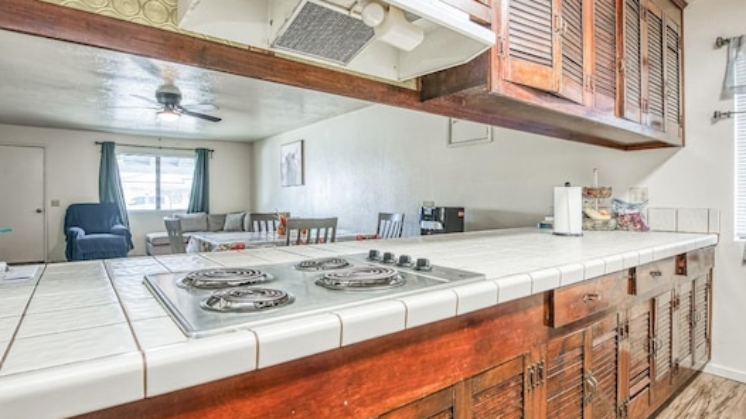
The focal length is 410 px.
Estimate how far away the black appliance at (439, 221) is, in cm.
344.1
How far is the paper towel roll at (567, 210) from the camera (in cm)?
228.9
